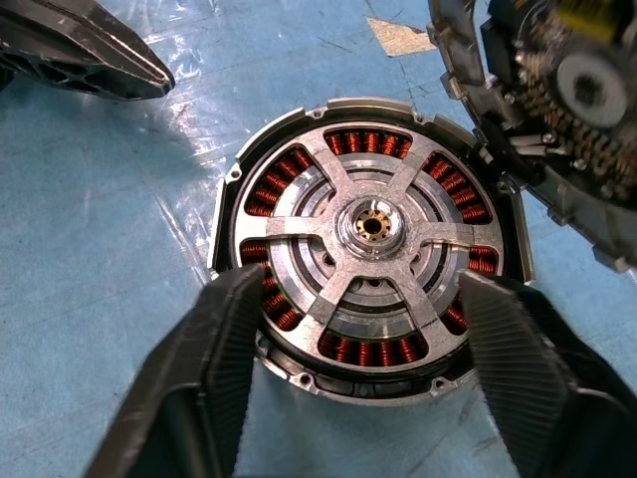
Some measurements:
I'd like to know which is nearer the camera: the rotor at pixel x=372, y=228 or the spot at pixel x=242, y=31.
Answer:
The rotor at pixel x=372, y=228.
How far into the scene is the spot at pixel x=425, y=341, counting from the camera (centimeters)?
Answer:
About 10.8 cm.
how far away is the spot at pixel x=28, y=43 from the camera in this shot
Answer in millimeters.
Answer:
About 128 mm.
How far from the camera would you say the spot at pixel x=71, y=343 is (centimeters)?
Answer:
About 13.3 cm.
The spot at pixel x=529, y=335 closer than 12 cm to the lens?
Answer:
Yep.
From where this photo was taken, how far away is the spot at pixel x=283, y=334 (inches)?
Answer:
About 4.2 in.
